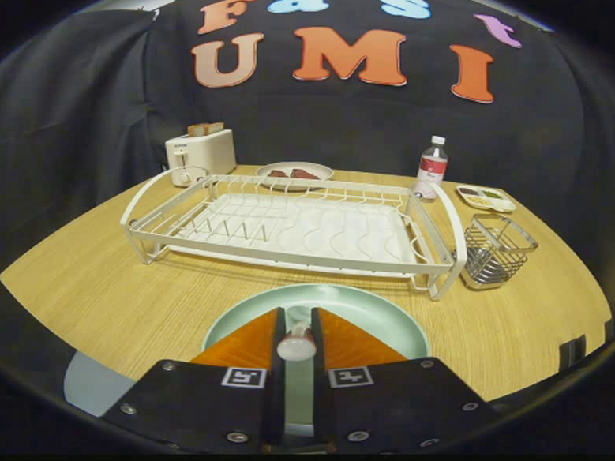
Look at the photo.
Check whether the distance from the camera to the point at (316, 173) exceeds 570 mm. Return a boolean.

true

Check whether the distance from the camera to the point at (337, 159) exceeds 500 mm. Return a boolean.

true

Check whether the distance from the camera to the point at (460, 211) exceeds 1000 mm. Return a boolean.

false

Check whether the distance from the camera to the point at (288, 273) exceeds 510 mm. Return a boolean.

false

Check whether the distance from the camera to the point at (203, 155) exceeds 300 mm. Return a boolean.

true

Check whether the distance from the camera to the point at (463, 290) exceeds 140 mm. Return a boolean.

true

